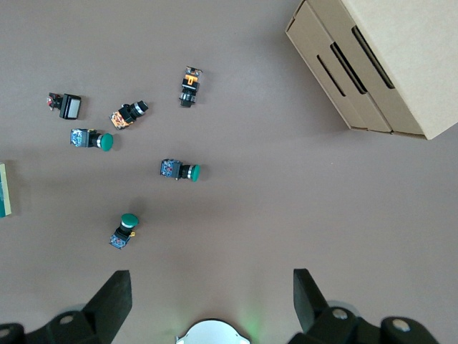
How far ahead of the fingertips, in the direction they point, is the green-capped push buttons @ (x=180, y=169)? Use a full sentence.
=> The gripper's remaining advance to be level with the green-capped push buttons @ (x=180, y=169) is 0.431 metres.
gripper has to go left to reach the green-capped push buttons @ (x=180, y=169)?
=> yes
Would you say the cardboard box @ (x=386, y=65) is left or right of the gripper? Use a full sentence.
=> The lateral correction needed for the cardboard box @ (x=386, y=65) is to the right.
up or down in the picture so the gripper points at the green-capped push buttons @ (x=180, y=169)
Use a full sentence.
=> In image space, the end effector points at the green-capped push buttons @ (x=180, y=169) after moving up.
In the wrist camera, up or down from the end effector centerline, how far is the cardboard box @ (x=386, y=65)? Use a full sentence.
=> To bring the jaws onto the cardboard box @ (x=386, y=65) vertically in the wrist view, the gripper should travel 0.167 metres up.
